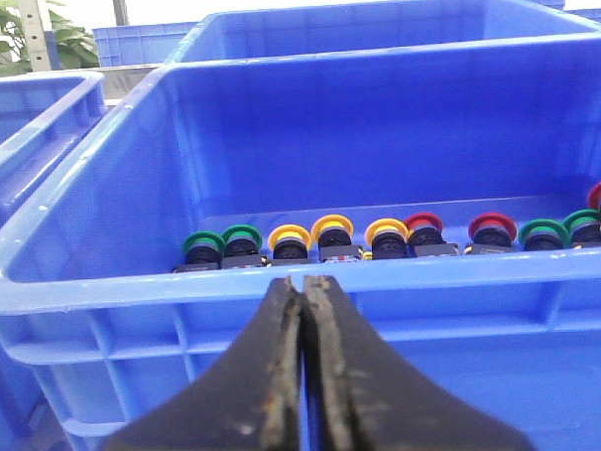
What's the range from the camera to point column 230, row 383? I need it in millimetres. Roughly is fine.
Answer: 72 mm
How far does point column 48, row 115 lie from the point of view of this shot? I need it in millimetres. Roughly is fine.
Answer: 335 mm
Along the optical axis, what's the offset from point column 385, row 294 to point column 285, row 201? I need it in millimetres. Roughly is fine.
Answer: 328 mm
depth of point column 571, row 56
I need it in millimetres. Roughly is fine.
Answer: 426 mm
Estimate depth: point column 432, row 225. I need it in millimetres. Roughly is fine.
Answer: 425 mm
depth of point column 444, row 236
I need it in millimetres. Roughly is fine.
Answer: 459 mm
